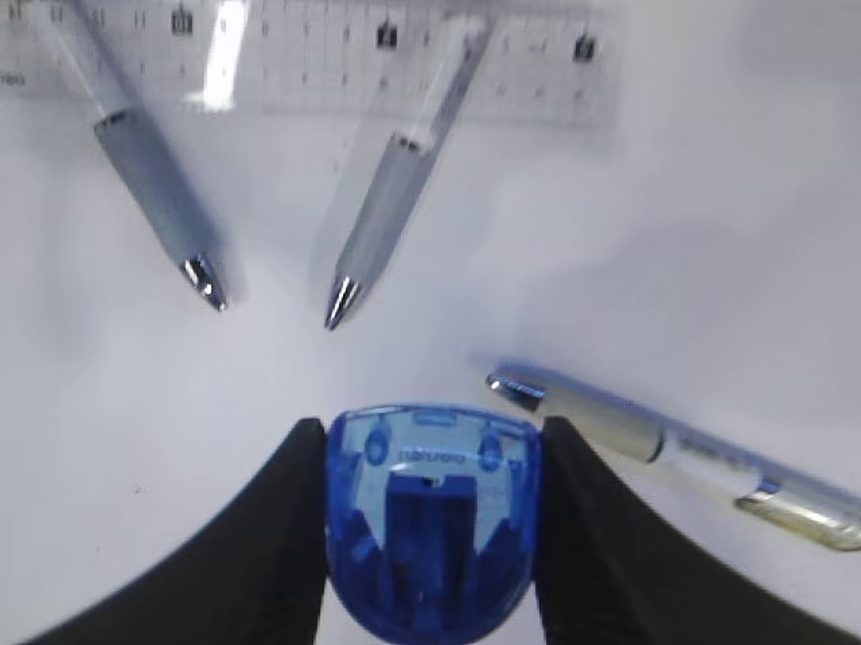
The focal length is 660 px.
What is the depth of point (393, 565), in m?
0.099
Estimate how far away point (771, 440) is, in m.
0.210
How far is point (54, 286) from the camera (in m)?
0.191
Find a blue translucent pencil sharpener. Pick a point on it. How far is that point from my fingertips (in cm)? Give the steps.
Where the fingertips would meet: pixel (426, 435), depth ≈ 12.1 cm
Blue translucent pencil sharpener: pixel (432, 513), depth ≈ 9.8 cm
Ahead = object depth − fingertip depth = 9.8 − 12.1 = -2.3 cm
Right of the fingertips ≈ 0.1 cm
Down from the fingertips ≈ 0.7 cm
Distance = √(ahead² + right² + down²) = √((-2.3)² + 0.1² + 0.7²) = 2.4 cm
